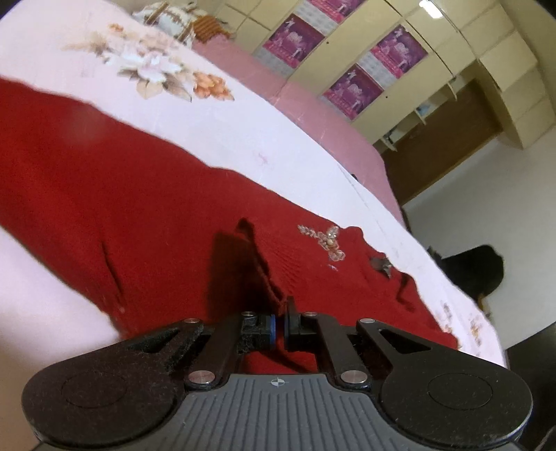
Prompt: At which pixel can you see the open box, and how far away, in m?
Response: not found

Prompt: Checking: how far is the point at (226,62) from my camera right now? Roughly is fine.
Response: 1.2 metres

Prompt: I'd like the distance from the camera to the point at (457,113). Roughly is fine.
Response: 2.3 metres

Prompt: At what distance from the camera does the white floral bedsheet at (209,125) appear? Roughly is fine.
Response: 0.2 metres

